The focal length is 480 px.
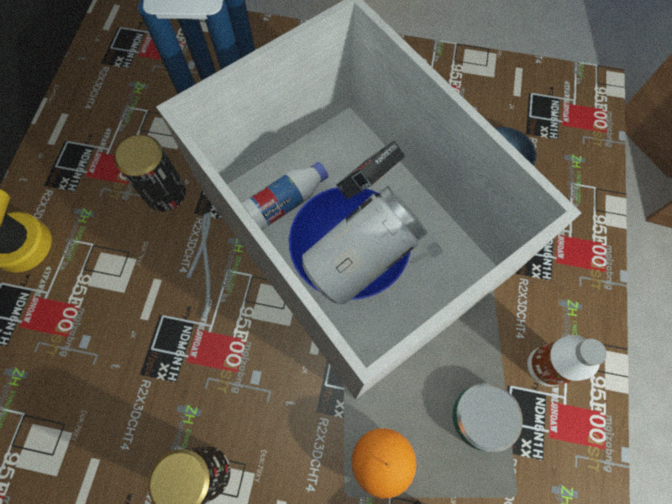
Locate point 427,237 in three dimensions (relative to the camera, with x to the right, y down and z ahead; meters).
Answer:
(0.141, -0.023, 0.748)

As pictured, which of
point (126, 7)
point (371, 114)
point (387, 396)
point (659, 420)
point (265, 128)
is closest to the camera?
point (387, 396)

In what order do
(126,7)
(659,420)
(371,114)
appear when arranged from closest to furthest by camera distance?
(371,114) < (126,7) < (659,420)

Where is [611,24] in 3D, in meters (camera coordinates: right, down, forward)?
(1.053, -0.867, 1.838)

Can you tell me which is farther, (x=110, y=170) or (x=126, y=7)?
(x=126, y=7)

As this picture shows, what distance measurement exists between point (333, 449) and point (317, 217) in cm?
33.0

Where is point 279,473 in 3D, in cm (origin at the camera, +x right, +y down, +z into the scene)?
(-7.5, 29.1, 63.4)

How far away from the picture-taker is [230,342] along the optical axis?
694mm

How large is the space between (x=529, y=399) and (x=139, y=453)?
534 mm

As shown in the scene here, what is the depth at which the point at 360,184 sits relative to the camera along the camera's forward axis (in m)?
0.66

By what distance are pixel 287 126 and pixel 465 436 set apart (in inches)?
20.38

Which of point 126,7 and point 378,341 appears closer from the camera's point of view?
point 378,341

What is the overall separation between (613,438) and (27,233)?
2.891 ft

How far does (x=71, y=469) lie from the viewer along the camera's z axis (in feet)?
2.08

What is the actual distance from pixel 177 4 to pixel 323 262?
35.5 centimetres

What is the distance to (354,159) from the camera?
797 millimetres

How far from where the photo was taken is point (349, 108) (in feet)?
2.73

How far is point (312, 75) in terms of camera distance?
697mm

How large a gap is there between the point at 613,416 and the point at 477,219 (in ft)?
1.07

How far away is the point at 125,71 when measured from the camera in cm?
86.5

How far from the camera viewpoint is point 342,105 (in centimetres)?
81.4

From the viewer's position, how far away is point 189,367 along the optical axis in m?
0.68

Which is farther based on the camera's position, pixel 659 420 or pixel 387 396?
pixel 659 420
